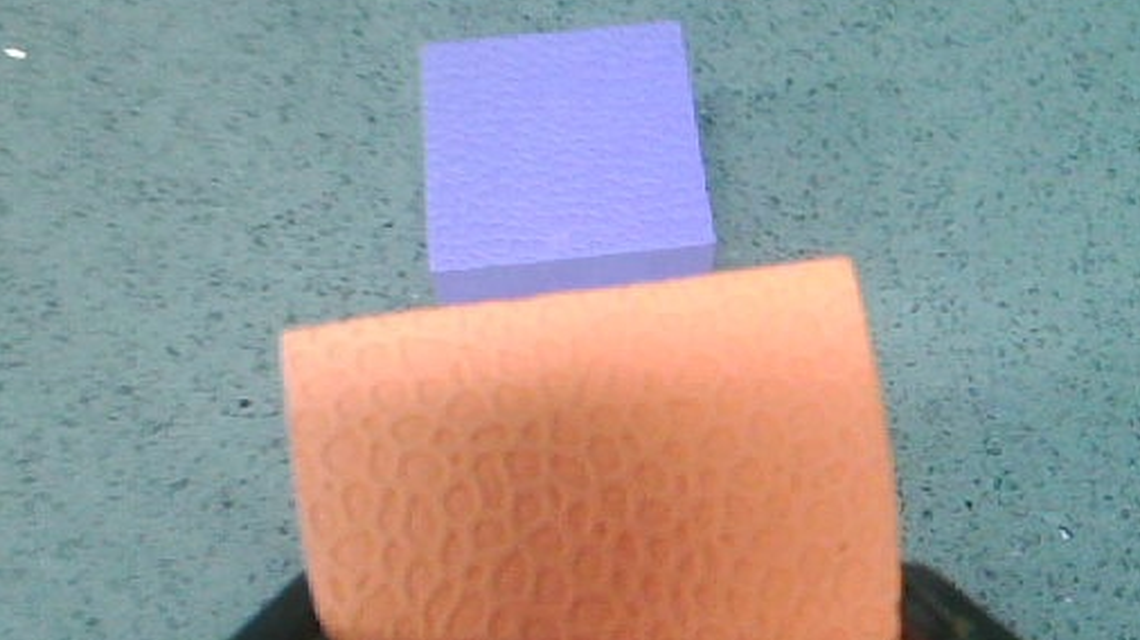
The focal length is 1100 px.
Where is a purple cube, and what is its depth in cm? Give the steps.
Location: (566, 163)
Edges: (425, 175), (699, 149)
Apparent size = √((699 - 425)² + (175 - 149)²) = 275 px
Actual size ≈ 5.9 cm
Distance from the camera = focal length × actual size / apparent size = 1100 × 5.9 / 275 = 23.6 cm
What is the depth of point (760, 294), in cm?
11.0
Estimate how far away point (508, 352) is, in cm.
10.7
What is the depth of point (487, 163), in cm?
23.8
